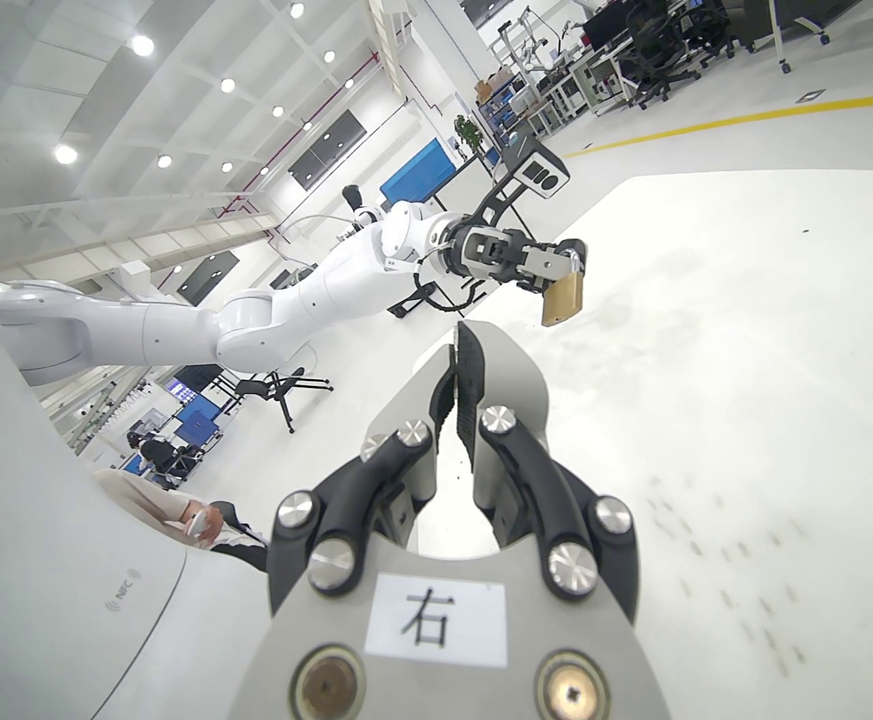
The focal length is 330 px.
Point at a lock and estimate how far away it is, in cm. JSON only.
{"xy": [562, 298], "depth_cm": 31.4}
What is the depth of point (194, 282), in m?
5.57
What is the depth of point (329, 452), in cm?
269.5
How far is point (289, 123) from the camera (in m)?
5.49
